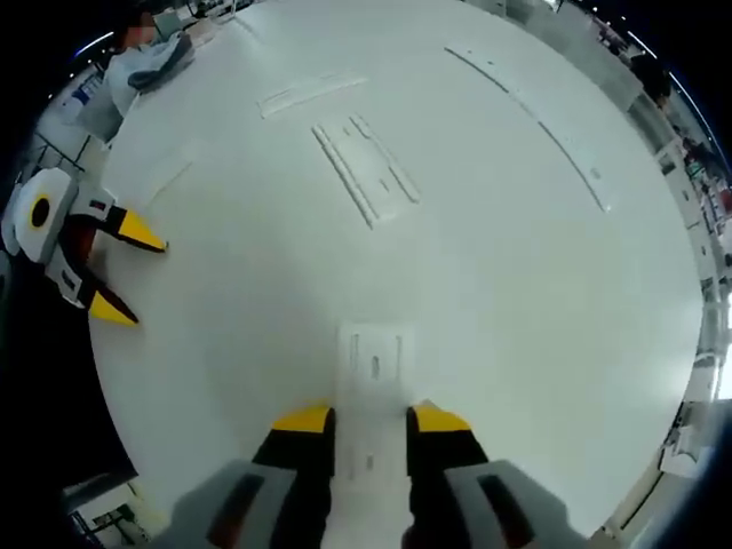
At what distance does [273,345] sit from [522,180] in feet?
0.72

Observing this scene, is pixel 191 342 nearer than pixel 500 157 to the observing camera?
Yes

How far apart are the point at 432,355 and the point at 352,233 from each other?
0.09 meters

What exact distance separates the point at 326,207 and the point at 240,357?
0.11 metres

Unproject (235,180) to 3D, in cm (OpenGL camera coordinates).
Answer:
(-10.3, 8.6, -15.2)

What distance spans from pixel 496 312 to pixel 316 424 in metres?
0.12

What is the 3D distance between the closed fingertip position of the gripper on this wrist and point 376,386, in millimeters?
7

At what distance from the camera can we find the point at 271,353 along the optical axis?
132 millimetres

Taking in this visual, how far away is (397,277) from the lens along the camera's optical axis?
0.14 meters

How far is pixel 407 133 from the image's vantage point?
0.16 m

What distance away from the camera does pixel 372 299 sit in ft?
0.45

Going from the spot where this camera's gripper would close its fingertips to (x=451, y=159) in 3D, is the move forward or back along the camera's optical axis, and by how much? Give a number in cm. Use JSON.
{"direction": "forward", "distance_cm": 2.5}

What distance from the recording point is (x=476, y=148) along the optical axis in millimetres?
155

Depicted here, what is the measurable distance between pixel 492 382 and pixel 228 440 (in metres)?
0.18

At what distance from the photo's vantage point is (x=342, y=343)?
0.13m

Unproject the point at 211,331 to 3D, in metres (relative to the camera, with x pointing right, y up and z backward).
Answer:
(-0.104, -0.026, -0.134)

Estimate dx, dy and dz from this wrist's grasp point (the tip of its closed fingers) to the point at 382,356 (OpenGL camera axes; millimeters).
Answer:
(-3, 19, -4)

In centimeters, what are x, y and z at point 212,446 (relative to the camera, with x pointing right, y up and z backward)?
(-11.2, -11.2, -12.0)

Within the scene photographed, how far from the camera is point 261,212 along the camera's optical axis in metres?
0.15

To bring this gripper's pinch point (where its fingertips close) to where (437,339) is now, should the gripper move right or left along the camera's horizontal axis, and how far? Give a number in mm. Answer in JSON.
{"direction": "right", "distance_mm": 28}

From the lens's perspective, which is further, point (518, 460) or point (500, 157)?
point (500, 157)

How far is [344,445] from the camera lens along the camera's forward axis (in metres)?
0.12

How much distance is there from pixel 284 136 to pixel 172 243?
12.6 cm

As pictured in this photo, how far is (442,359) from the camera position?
0.13 meters
